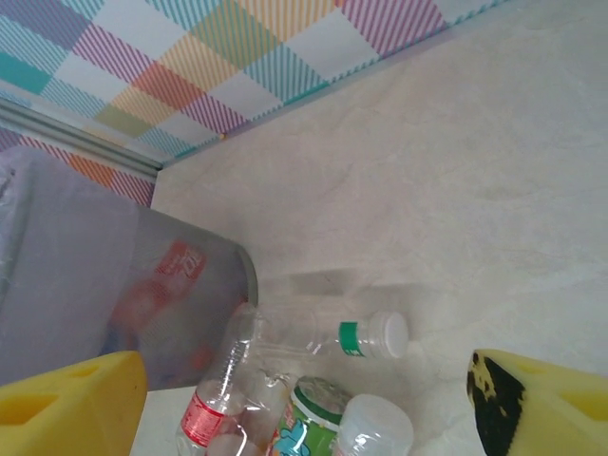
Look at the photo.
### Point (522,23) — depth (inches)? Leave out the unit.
13.6

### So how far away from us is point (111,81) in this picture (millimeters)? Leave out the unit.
587

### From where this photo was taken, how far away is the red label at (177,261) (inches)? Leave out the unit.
16.7

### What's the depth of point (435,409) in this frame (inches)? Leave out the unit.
12.1

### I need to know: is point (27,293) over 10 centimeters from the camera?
Yes.

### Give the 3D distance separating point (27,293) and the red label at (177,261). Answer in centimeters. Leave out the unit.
15.5

